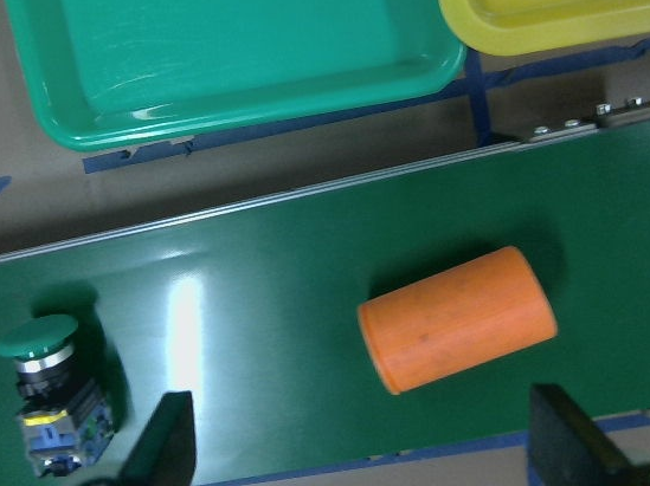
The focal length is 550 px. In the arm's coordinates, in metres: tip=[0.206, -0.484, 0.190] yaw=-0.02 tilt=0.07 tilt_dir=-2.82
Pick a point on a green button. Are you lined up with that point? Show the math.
Green button: pixel (43, 335)
Spot straight below the gripper: (357, 281)
Gap right in the image ≈ -0.163 m
Gap up in the image ≈ -0.025 m
Image right, in the arm's axes = (cos(yaw), sin(yaw)) = (cos(-0.02), sin(-0.02)) = (1.000, -0.020)
Image up, in the arm's axes = (-sin(yaw), cos(yaw)) = (0.020, 1.000)
Move = gap right * image right + gap up * image up = -0.163 * (1.000, -0.020) + (-0.025) * (0.020, 1.000) = (-0.164, -0.022) m
Target = tip + move = (0.206, -0.484) + (-0.164, -0.022) = (0.042, -0.506) m
Distance to move = sqrt((-0.164)^2 + (-0.022)^2) = 0.165 m
Lined up (within 0.02 m)? 0.165 >= 0.02, so no
